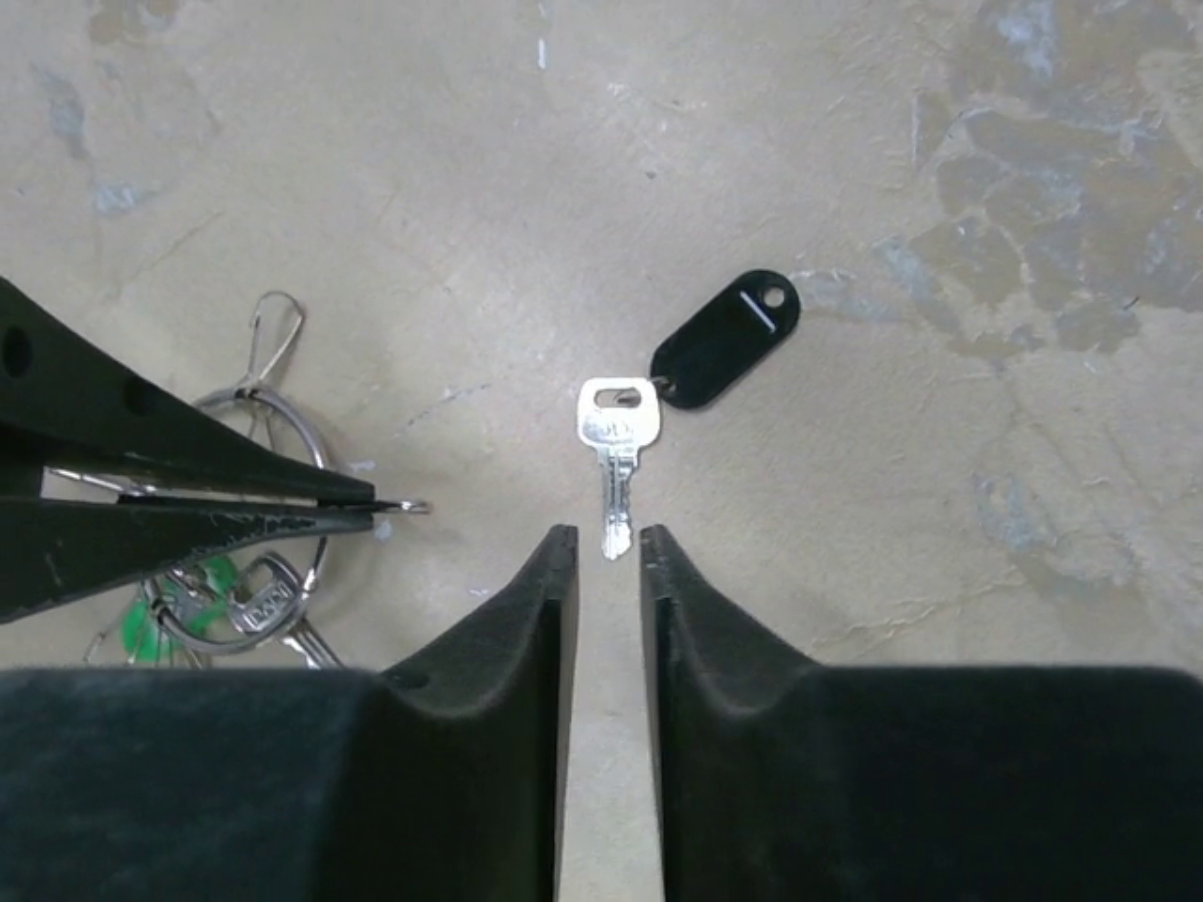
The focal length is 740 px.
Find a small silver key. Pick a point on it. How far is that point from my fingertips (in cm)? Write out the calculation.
Where the fingertips would meet: at (608, 539), depth ≈ 15.0 cm
Small silver key: at (615, 427), depth ≈ 22.0 cm
Forward = object depth − fingertip depth = 22.0 − 15.0 = 7.0 cm
Right of the fingertips ≈ 0.2 cm
Down from the fingertips ≈ -2.6 cm
Straight-line distance = √(forward² + right² + down²) = √(7.0² + 0.2² + (-2.6)²) = 7.5 cm
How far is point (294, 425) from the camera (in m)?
0.240
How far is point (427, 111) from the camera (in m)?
0.235
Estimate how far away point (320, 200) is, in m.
0.242
